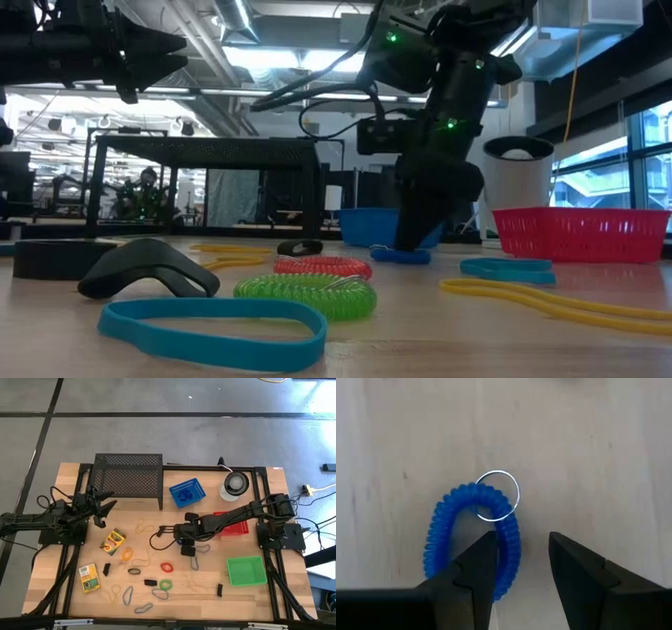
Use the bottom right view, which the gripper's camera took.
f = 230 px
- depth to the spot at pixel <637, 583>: 6.1 cm.
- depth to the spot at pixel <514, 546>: 10.7 cm.
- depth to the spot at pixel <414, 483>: 10.8 cm.
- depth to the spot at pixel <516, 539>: 10.8 cm.
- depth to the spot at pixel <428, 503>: 10.9 cm.
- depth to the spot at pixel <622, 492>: 12.1 cm.
